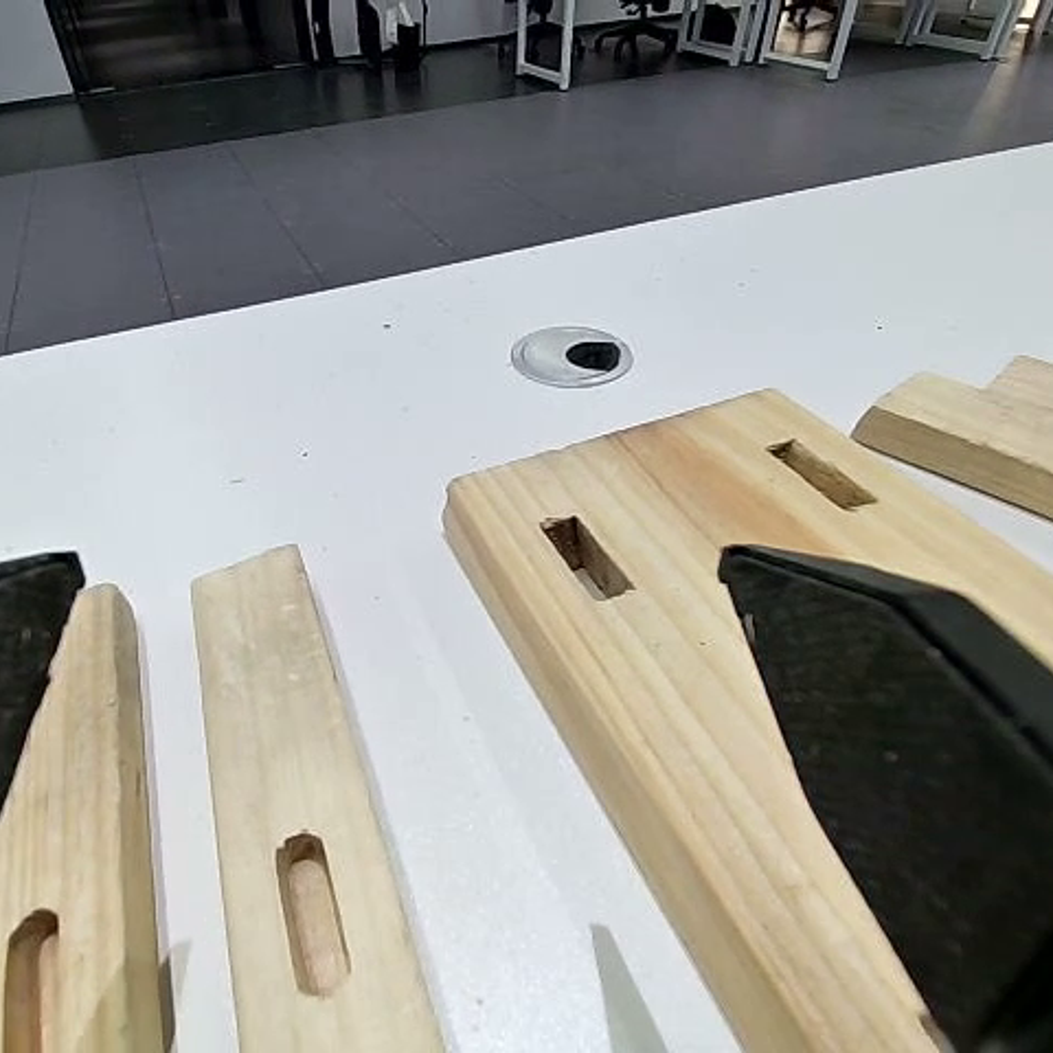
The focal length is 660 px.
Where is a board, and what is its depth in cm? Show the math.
Position in the image: (327, 977)
Edge pixels: (218, 839), (370, 796)
Size in the image = √((370 - 218)² + (839 - 796)²) = 158 px
Physical size ≈ 3.7 cm
Depth = focal length × physical size / size in the image = 660 × 3.7 / 158 = 15.5 cm
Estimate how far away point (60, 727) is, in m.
0.19
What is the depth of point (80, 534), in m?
0.28
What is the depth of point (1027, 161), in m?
0.59
